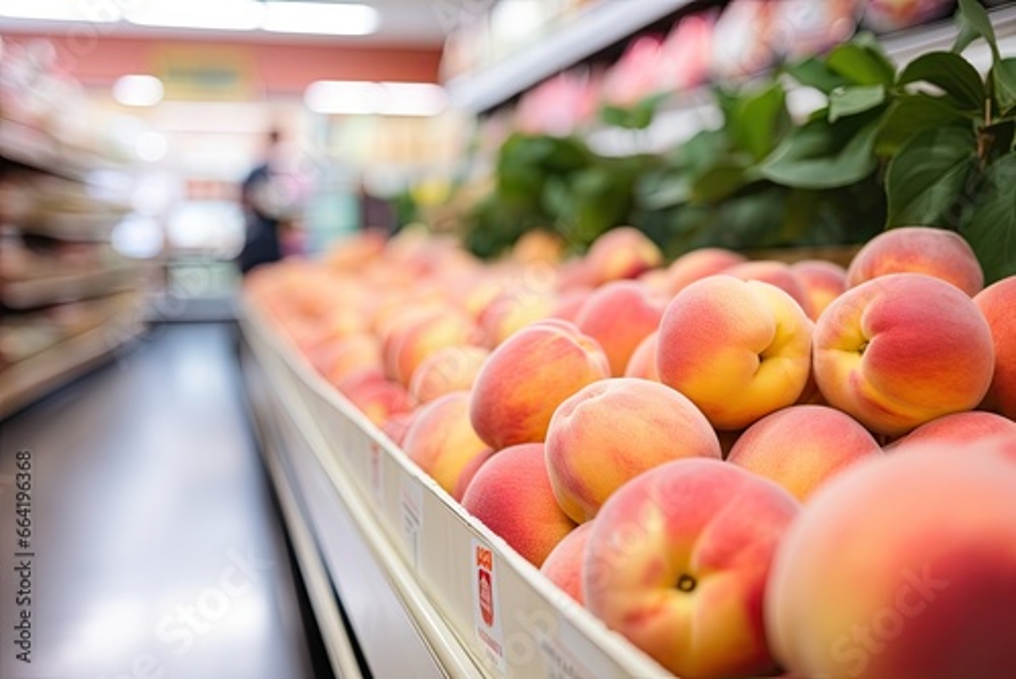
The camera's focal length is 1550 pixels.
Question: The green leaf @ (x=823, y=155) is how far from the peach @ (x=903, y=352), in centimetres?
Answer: 32.0 cm

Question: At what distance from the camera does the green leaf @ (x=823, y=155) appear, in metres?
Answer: 0.949 m

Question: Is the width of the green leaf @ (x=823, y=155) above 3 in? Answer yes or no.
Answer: No

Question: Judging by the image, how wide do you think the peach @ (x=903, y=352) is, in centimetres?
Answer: 7.5 cm

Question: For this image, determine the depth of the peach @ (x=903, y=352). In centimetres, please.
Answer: 65.2 cm

